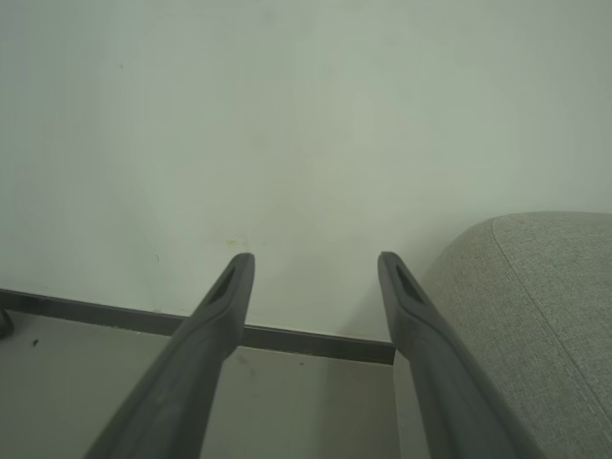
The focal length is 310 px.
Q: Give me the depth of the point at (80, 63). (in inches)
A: 14.3
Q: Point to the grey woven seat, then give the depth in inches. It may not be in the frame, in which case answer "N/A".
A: (608, 319), 5.9 inches
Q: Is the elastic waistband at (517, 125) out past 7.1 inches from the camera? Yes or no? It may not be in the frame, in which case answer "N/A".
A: N/A
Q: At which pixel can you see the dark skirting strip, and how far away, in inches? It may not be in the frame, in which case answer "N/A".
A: (315, 344), 19.6 inches
